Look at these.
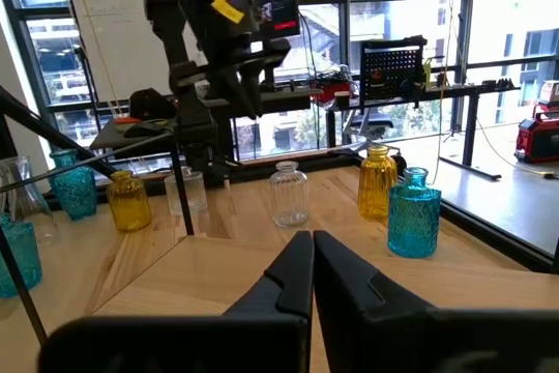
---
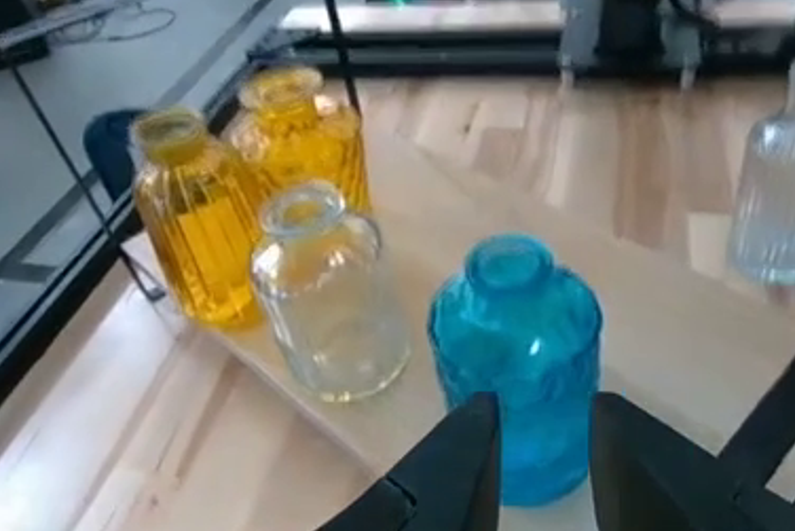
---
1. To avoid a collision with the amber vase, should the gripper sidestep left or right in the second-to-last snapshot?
left
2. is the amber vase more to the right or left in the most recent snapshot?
left
